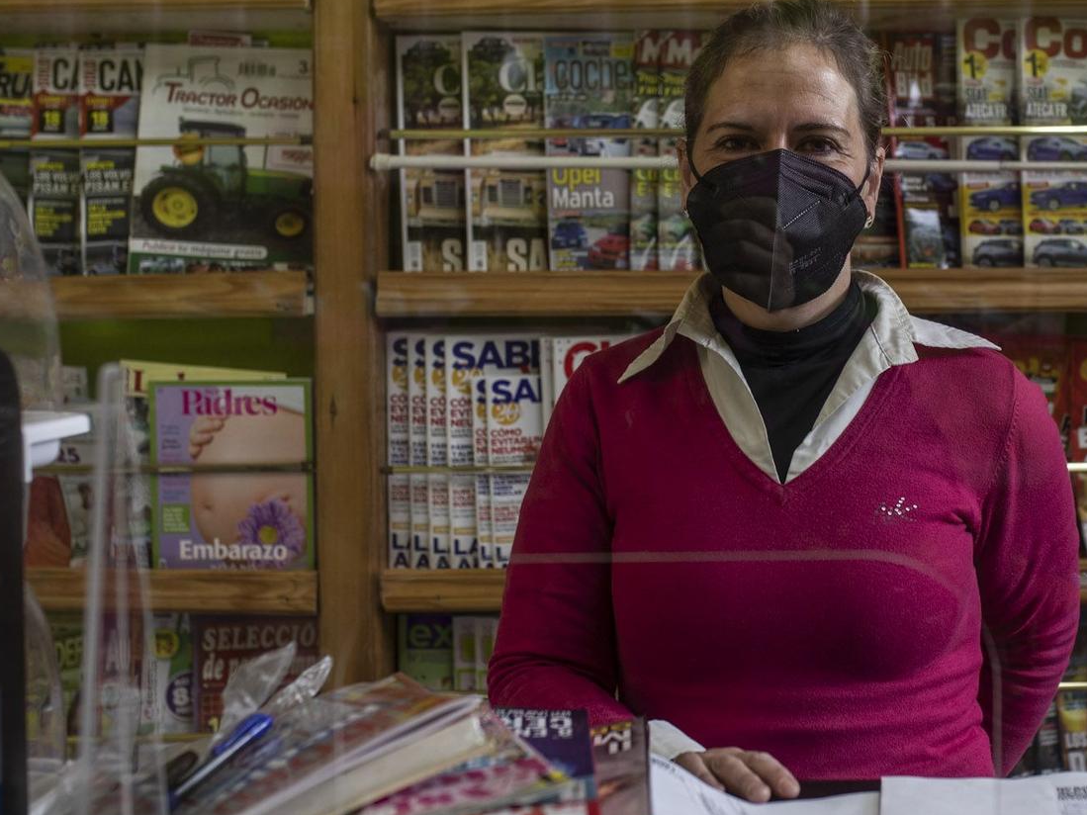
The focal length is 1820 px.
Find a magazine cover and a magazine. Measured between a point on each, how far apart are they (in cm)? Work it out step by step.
Magazine cover: at (987, 112), depth ≈ 193.3 cm
Magazine: at (1082, 100), depth ≈ 196.7 cm
Gap across the image ≈ 10.8 cm
Depth gap = 196.7 - 193.3 = 3.4 cm
Total distance = √(gap across the image² + depth gap²) = √(10.8² + 3.4²) = 11.3 cm
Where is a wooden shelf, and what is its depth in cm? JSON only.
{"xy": [906, 282], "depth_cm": 182.7}
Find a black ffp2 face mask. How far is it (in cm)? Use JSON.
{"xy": [775, 226], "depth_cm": 166.8}
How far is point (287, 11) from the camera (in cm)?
194.1
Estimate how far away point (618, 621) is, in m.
1.759
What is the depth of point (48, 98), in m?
1.988
